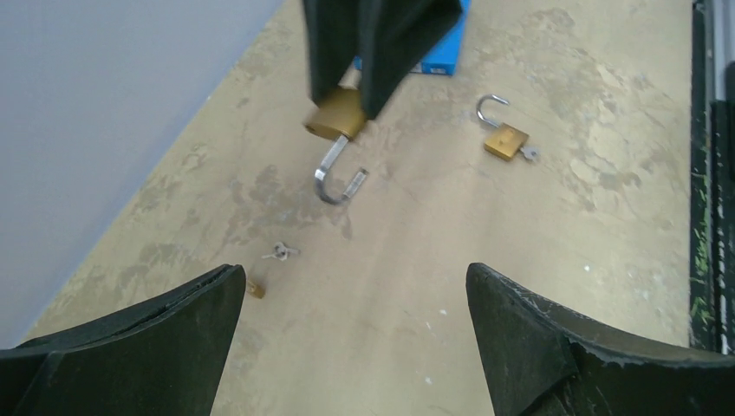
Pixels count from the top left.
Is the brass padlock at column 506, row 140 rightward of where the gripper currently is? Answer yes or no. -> yes
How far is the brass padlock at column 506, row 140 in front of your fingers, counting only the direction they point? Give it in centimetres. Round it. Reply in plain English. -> Along where the gripper points, the separation between its tips and the brass padlock at column 506, row 140 is 32cm.
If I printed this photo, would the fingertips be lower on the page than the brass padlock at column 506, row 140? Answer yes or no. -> Yes.
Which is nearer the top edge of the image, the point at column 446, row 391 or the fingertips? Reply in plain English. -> The fingertips are nearer the top of the image than the point at column 446, row 391.
